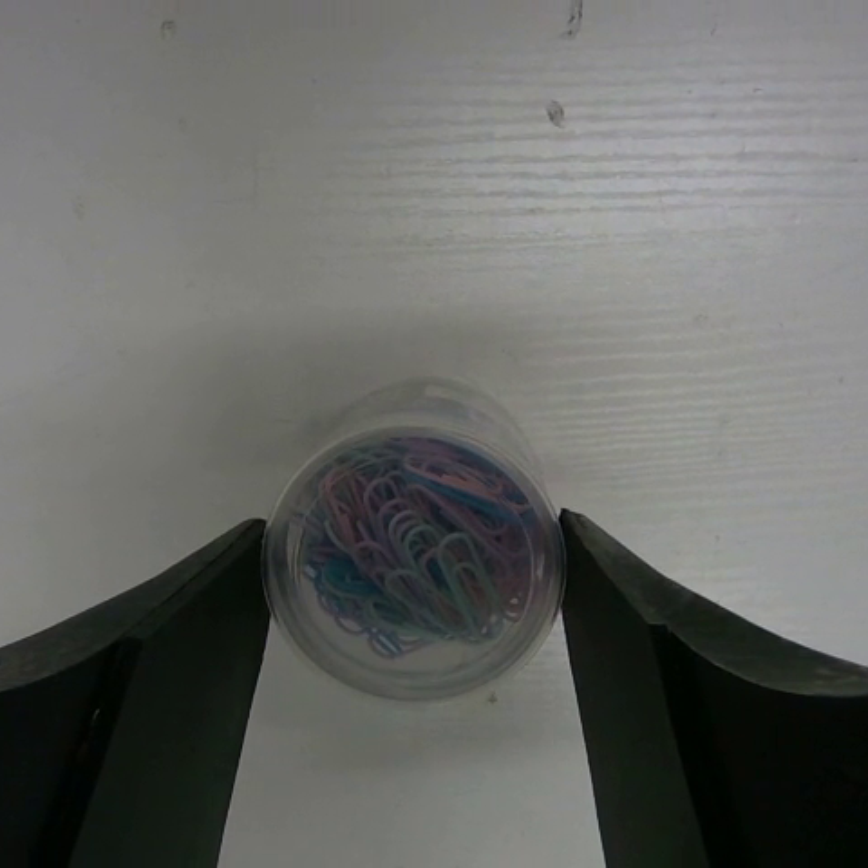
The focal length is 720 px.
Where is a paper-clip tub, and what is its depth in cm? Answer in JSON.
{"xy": [411, 565], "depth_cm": 14.9}
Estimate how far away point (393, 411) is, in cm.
18.0
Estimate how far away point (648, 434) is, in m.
0.19
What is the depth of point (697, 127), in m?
0.17
